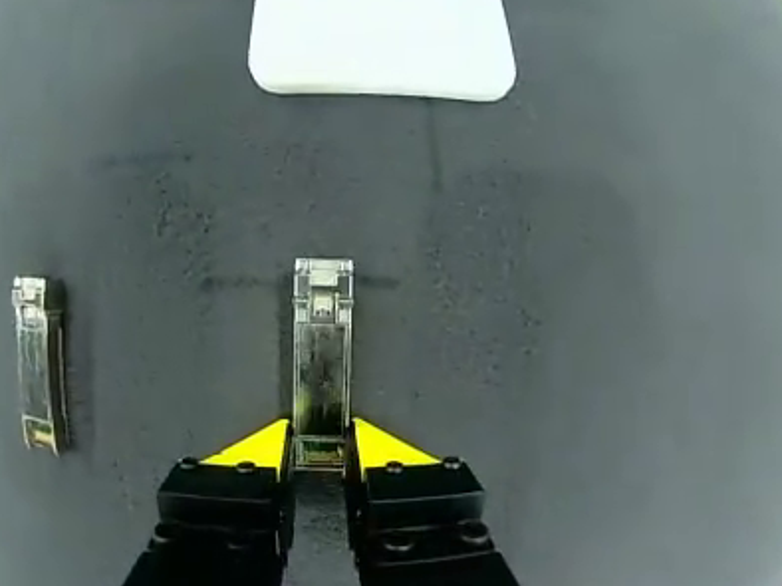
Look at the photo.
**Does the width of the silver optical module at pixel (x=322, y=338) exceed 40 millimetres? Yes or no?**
no

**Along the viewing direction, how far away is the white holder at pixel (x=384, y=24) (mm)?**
111 millimetres

